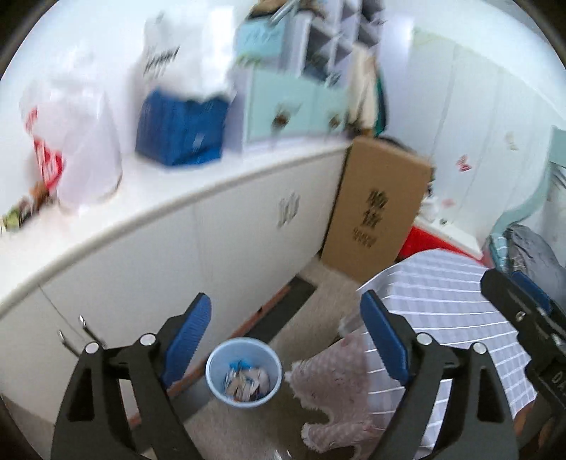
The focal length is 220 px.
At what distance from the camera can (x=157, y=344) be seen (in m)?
0.068

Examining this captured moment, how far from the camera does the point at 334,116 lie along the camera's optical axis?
965 millimetres

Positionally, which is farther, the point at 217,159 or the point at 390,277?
the point at 217,159

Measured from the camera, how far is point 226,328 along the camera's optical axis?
0.834 meters

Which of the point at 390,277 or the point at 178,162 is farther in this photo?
the point at 178,162

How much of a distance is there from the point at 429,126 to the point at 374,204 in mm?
908

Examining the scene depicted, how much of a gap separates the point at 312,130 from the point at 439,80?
1.241 metres

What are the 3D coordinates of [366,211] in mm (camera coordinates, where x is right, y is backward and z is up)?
(449, -1137, 140)

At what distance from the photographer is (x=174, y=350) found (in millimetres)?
70

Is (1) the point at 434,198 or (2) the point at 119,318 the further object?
(1) the point at 434,198

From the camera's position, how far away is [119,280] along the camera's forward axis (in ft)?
1.112

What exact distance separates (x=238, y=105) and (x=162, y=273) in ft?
1.717

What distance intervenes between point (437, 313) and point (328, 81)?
39.41 inches

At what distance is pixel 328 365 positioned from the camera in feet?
1.286

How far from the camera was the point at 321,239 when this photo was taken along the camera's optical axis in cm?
137.0

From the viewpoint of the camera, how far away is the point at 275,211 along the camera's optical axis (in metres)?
0.752

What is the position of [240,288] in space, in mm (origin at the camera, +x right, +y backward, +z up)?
(-167, -783, -194)

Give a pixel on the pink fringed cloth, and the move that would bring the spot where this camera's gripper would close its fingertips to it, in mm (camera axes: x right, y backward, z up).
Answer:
[329,386], offset (104, -282, -313)

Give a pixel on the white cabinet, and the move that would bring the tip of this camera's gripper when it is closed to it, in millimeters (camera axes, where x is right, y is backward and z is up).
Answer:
(226, 248), offset (-166, -480, 2)
